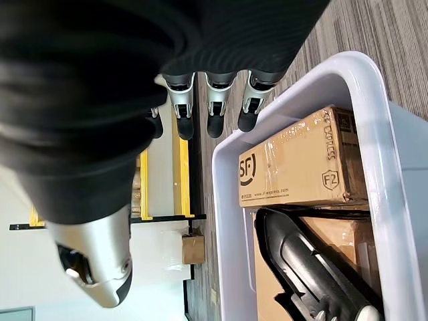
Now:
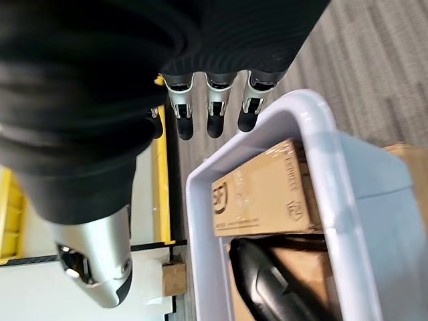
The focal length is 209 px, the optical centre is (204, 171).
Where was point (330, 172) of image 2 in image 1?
[378, 136]
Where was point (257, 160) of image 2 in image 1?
[291, 130]
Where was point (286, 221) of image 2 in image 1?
[320, 190]
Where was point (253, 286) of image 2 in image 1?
[277, 251]
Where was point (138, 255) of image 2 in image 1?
[159, 225]
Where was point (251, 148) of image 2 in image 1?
[285, 117]
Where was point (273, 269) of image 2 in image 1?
[301, 235]
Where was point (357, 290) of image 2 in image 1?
[396, 250]
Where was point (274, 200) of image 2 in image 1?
[308, 170]
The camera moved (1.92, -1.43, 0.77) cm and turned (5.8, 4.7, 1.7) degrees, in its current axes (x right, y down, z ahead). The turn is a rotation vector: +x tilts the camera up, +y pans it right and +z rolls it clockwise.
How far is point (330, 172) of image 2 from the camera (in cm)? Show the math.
Same point in image 1: (378, 136)
Lens distortion: small
With the camera's turn undone = (378, 136) rotated by (-5.8, -4.7, -1.7) degrees = (348, 154)
Parallax in x = 348 - 330 = 18 px
Pixels from centre = 348 - 204 = 144 px
Depth = (focal length · move right - pixels from centre · move ahead) / parallax = (209 · 1.92 - 144 · 0.77) / 18 = (401.28 - 110.88) / 18 = 290.4 / 18 = 16.1 cm
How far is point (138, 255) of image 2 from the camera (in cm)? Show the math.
Same point in image 1: (159, 225)
Lens distortion: small
With the camera's turn undone = (159, 225) rotated by (-5.8, -4.7, -1.7) degrees = (141, 251)
Parallax in y = 251 - 255 = -4 px, too small to triangulate
Depth ≈ 147.7 cm
